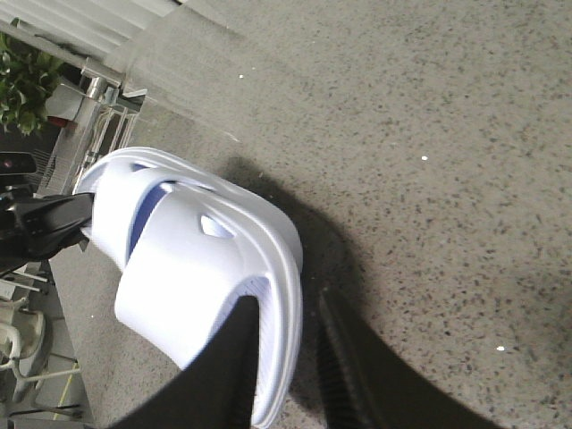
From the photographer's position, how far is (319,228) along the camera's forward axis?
0.304 meters

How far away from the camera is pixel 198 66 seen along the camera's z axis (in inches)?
25.62

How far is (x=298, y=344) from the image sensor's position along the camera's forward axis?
0.226 m

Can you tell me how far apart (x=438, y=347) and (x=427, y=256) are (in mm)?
45

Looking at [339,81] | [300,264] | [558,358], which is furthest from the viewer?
[339,81]

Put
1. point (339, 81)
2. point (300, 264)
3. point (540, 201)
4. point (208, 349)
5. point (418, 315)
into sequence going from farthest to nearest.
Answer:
point (339, 81) > point (300, 264) > point (418, 315) > point (540, 201) > point (208, 349)

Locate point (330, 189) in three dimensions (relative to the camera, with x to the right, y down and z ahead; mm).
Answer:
(29, -12, 310)

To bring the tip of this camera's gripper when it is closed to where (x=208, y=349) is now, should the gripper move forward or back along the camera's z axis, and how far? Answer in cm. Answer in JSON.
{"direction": "back", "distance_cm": 3.2}

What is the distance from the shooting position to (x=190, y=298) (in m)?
0.253

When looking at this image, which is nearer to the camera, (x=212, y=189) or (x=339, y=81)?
(x=212, y=189)

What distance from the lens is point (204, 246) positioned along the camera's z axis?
0.258m

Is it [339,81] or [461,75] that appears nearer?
[461,75]

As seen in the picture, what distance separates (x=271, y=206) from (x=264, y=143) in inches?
4.99

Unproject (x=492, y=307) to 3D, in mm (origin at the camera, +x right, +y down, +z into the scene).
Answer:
(89, 45, 194)

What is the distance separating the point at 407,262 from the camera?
237mm

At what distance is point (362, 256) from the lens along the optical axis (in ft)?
0.866

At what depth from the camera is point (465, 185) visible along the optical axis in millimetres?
225

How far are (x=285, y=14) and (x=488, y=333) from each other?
1.268 feet

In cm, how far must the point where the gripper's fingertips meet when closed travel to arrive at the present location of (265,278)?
12.0

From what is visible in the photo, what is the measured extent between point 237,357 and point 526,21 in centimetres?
23.1

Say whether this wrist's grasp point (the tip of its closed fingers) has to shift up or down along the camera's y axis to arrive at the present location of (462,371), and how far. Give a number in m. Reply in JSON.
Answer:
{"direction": "down", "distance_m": 0.041}

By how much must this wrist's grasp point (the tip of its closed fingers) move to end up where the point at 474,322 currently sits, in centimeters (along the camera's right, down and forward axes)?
(8.2, 2.1, 8.1)

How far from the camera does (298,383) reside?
0.887 ft

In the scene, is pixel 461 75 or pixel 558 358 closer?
pixel 558 358

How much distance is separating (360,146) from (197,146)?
11.62 inches

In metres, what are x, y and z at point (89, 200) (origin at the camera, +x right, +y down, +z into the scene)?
(-0.179, -0.004, 0.395)

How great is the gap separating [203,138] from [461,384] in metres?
0.421
